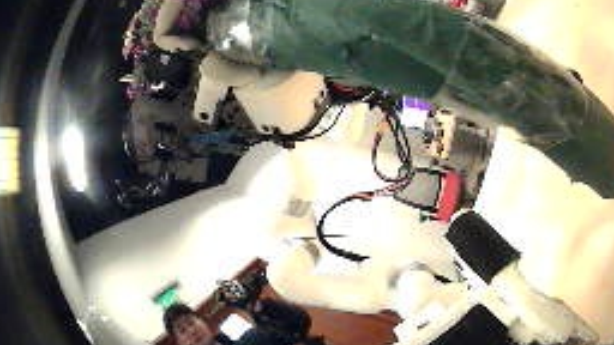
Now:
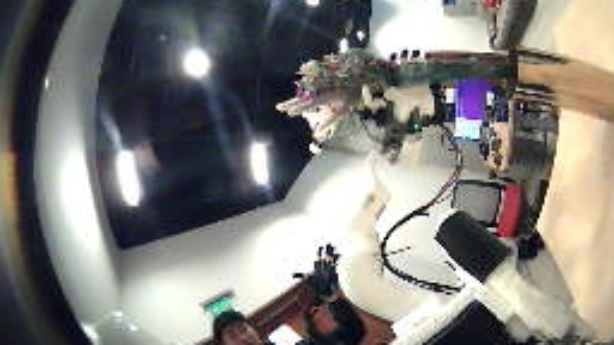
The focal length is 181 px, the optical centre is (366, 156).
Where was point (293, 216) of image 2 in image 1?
[235, 200]
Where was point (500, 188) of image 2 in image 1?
[440, 175]
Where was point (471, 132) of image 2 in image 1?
[416, 122]
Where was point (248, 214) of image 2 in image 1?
[190, 197]
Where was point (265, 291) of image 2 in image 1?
[209, 280]
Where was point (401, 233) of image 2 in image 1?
[345, 216]
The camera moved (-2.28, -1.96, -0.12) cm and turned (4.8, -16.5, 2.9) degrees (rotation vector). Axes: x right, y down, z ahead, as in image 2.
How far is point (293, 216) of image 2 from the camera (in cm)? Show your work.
Match in image 1: (235, 200)
Lens distortion: too large to triangulate
Estimated depth: about 273.4 cm
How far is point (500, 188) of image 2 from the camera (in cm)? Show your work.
Match in image 1: (440, 175)
Lens distortion: too large to triangulate
Estimated depth: about 154.7 cm
